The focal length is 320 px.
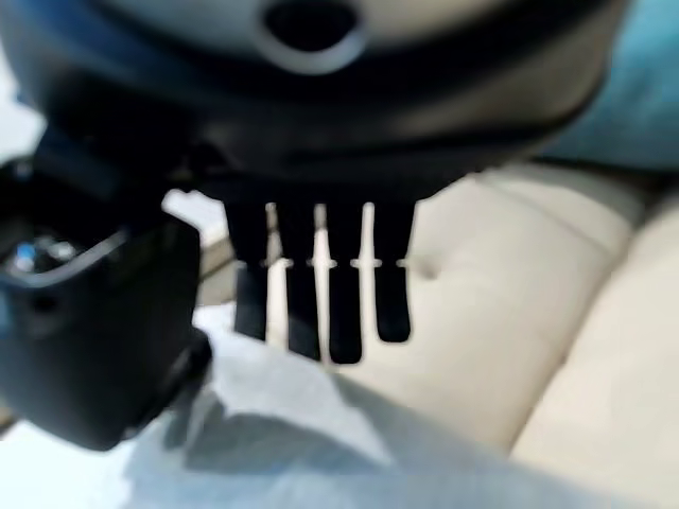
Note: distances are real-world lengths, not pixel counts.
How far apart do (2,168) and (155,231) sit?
0.084 ft

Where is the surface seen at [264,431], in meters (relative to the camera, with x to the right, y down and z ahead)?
(-0.023, 0.051, 0.100)

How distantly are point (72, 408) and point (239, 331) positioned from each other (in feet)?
0.155

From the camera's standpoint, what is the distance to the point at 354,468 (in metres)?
0.094

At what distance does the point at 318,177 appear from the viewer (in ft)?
0.205

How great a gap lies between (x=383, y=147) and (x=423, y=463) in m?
0.087

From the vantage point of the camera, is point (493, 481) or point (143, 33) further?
point (493, 481)

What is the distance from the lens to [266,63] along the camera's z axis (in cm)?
4.5

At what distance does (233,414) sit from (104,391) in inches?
1.66

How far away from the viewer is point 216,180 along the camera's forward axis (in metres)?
0.072

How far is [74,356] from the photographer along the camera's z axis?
0.194ft

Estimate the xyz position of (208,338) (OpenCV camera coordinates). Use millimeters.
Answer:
(-39, 22, 97)

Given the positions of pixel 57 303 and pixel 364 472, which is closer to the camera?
pixel 57 303

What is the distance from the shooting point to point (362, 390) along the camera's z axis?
105 mm

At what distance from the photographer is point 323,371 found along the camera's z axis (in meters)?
0.108

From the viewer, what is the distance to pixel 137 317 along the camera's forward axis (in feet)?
0.214

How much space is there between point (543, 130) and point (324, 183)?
0.046 m

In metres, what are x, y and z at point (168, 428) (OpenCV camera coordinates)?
(-0.053, 0.050, 0.099)

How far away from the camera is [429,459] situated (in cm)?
9.2

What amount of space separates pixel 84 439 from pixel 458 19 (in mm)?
110

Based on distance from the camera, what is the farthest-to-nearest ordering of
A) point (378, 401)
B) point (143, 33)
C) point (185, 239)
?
point (378, 401) > point (185, 239) > point (143, 33)

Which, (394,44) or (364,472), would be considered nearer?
(394,44)

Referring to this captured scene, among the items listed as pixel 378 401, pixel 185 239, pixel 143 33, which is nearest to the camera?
pixel 143 33
